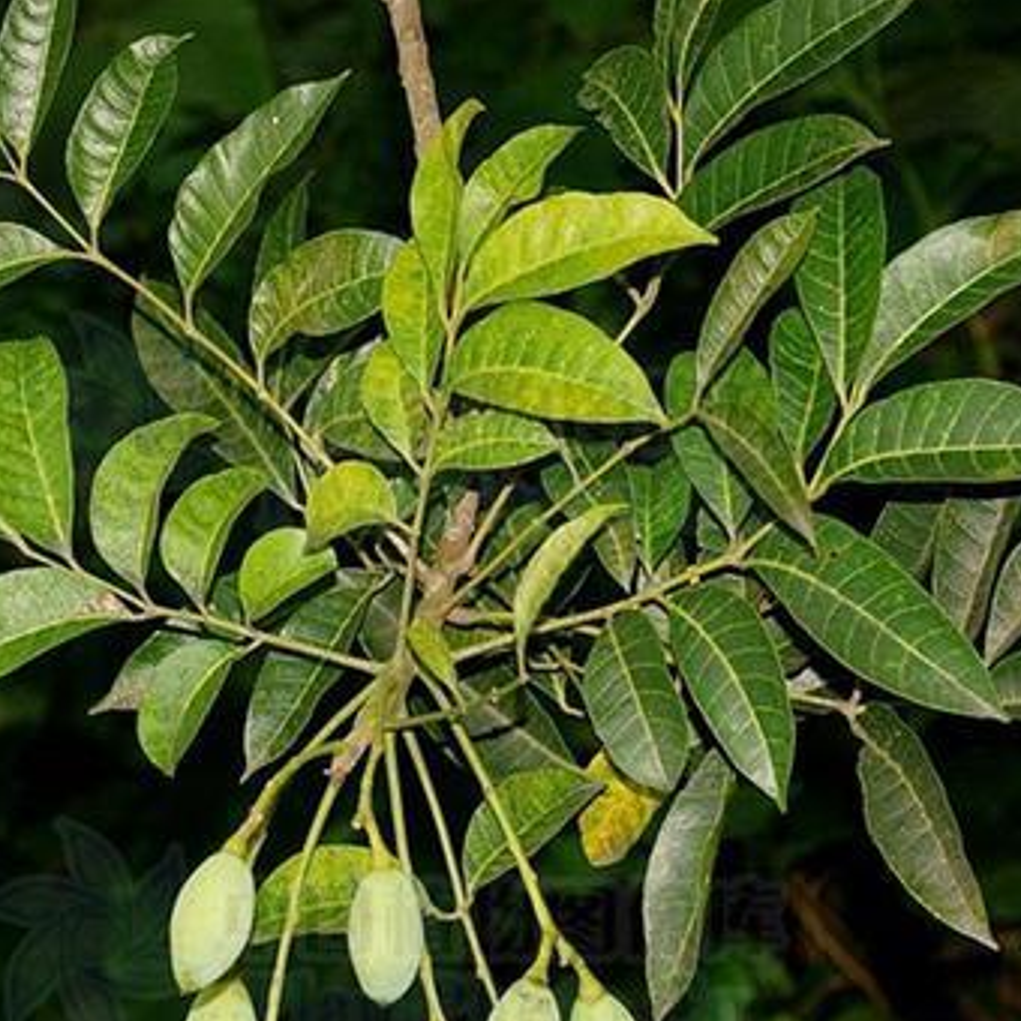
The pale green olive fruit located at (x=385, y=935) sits 836 mm from the camera.
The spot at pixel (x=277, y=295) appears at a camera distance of 914 mm.
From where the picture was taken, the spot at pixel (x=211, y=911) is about 844 mm away.
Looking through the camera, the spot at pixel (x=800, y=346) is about 895 mm away.
